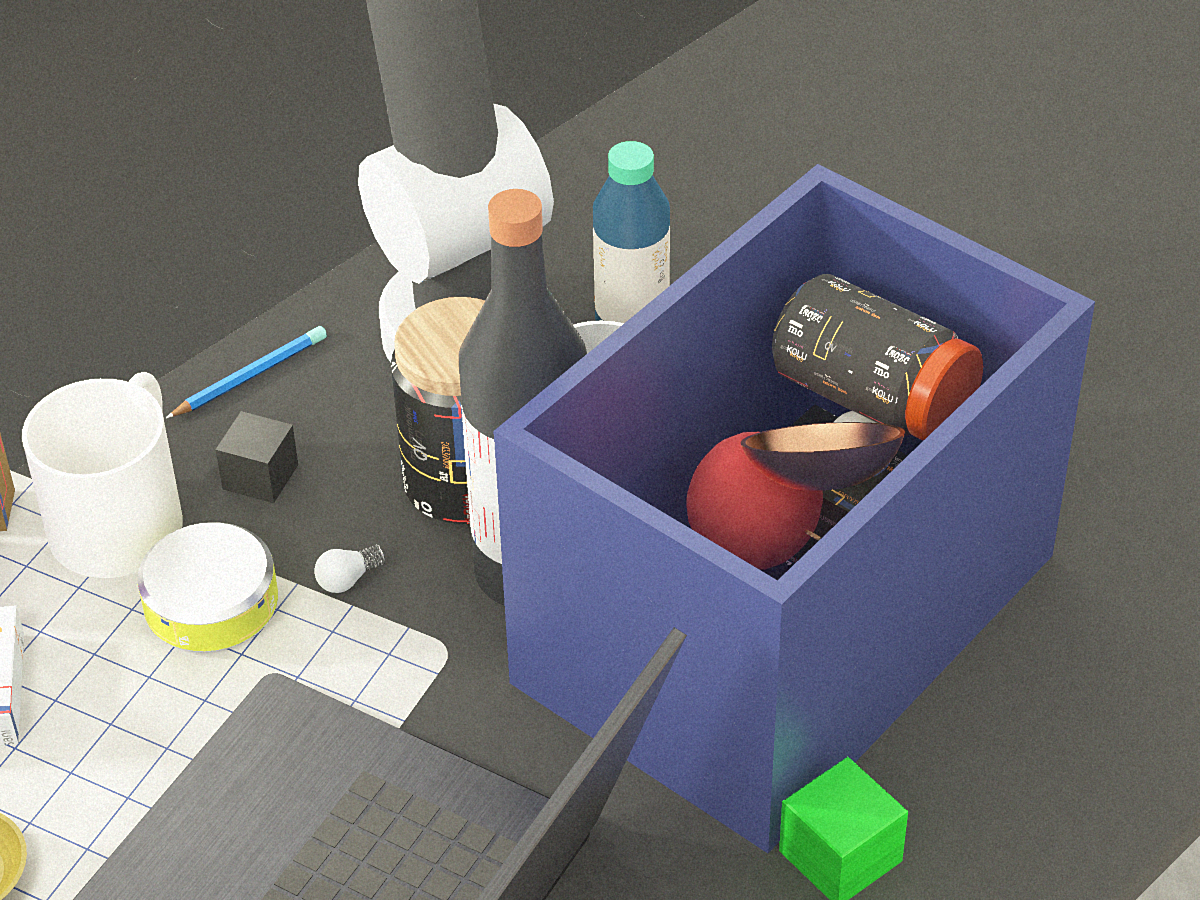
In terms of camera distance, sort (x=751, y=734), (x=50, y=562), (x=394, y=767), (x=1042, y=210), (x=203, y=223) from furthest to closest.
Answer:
1. (x=203, y=223)
2. (x=1042, y=210)
3. (x=50, y=562)
4. (x=394, y=767)
5. (x=751, y=734)

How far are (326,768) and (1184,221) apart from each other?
2.541ft

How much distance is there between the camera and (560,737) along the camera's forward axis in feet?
5.022

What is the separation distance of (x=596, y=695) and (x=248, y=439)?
0.318m

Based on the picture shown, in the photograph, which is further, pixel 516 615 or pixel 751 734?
pixel 516 615

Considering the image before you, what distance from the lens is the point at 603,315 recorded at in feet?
5.789

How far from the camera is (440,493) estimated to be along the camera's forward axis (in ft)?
5.348

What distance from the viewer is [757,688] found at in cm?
137.4

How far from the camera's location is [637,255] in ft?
5.620

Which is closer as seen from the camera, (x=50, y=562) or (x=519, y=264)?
(x=519, y=264)

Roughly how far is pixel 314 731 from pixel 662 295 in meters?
0.335

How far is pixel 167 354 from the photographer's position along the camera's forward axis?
218.5 centimetres

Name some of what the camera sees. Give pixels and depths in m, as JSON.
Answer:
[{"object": "can", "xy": [208, 587], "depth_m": 1.572}, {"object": "cube", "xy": [842, 831], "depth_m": 1.418}]

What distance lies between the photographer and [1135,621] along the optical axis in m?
1.588

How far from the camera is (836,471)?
143.6cm

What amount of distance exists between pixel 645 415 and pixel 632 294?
9.53 inches

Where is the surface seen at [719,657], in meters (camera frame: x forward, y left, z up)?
(1.382, -0.065, -0.113)

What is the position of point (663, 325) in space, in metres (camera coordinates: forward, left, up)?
(1.477, -0.037, 0.073)
